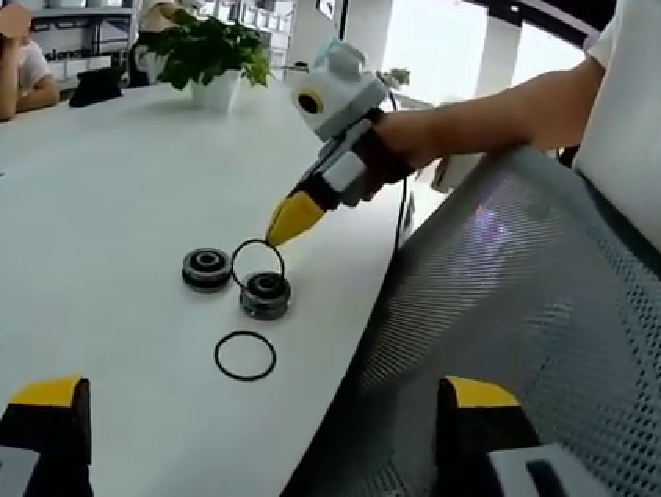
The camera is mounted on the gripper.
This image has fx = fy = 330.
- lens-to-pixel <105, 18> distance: 70.5in
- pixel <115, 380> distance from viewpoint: 6.7in
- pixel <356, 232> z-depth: 16.1in
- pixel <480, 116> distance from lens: 11.4in
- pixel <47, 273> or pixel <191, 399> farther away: pixel <47, 273>
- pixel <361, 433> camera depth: 7.7in
